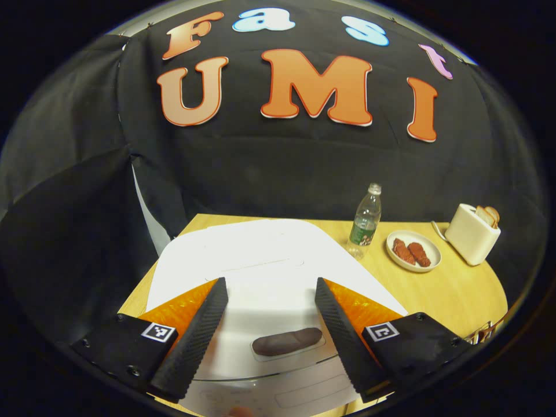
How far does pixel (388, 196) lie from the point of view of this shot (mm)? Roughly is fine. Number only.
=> 626
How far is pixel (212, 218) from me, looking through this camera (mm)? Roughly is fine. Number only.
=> 671
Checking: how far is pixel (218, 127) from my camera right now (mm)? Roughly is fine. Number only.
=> 568
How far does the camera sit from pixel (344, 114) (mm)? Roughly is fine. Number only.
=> 498
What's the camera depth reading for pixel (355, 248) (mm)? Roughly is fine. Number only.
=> 440
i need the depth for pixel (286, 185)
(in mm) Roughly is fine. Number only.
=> 662
